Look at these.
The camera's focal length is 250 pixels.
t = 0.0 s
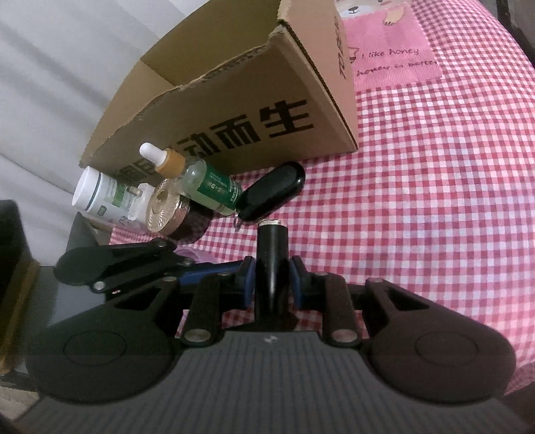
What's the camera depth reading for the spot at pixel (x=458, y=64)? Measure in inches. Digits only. 5.6
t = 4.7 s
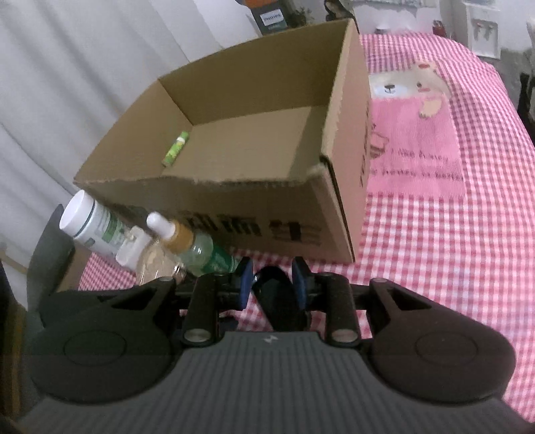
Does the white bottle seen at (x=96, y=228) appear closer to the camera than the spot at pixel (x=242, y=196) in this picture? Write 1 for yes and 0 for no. 0
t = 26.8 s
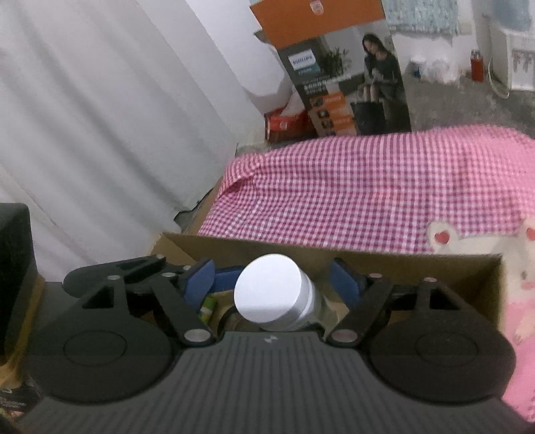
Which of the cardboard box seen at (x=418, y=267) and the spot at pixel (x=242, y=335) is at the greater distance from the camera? cardboard box seen at (x=418, y=267)
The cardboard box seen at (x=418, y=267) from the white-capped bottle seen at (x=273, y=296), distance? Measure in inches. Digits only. 3.8
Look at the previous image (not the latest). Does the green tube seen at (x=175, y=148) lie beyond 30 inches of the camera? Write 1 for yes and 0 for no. 0
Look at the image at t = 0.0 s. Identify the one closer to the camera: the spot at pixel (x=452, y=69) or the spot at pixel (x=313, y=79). spot at pixel (x=313, y=79)
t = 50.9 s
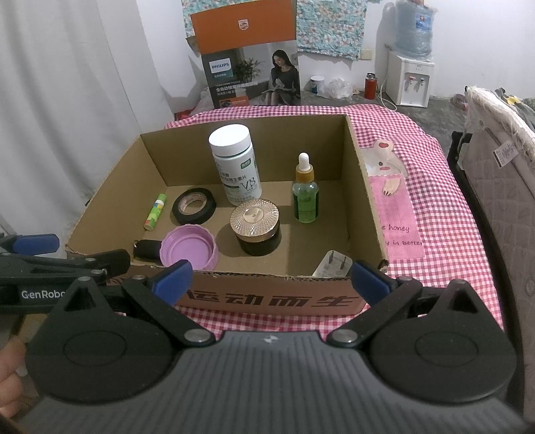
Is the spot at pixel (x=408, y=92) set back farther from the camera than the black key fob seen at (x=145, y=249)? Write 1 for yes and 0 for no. 1
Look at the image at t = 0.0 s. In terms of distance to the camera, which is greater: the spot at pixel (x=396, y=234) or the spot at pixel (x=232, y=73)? spot at pixel (x=396, y=234)
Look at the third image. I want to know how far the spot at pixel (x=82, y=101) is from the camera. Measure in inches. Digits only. 30.1
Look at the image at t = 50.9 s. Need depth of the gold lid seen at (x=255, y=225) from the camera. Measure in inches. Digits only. 11.4
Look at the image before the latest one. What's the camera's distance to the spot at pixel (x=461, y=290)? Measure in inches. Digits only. 4.9
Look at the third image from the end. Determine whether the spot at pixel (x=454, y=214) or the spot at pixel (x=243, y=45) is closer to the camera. spot at pixel (x=454, y=214)
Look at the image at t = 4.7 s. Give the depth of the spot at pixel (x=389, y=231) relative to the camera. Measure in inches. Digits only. 7.1
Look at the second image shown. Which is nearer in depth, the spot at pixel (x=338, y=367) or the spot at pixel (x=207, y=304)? spot at pixel (x=338, y=367)
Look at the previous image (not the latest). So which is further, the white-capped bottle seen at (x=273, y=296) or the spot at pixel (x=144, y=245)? spot at pixel (x=144, y=245)
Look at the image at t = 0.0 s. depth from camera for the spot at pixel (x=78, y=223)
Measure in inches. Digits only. 30.6
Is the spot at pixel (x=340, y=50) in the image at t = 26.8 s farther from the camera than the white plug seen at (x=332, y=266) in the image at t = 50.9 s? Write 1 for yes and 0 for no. 1
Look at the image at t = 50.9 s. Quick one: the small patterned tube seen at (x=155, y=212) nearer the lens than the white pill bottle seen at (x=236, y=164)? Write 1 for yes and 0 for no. 0
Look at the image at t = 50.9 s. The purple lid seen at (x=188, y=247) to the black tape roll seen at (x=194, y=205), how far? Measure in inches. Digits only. 3.0
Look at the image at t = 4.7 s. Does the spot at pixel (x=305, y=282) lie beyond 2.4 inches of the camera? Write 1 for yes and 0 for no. 1
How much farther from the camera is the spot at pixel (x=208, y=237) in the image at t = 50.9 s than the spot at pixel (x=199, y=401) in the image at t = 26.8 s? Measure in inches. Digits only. 11.1
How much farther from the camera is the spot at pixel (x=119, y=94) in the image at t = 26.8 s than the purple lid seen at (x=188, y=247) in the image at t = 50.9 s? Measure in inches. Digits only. 22.7
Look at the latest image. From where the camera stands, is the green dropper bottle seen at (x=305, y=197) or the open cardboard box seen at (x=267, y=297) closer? open cardboard box
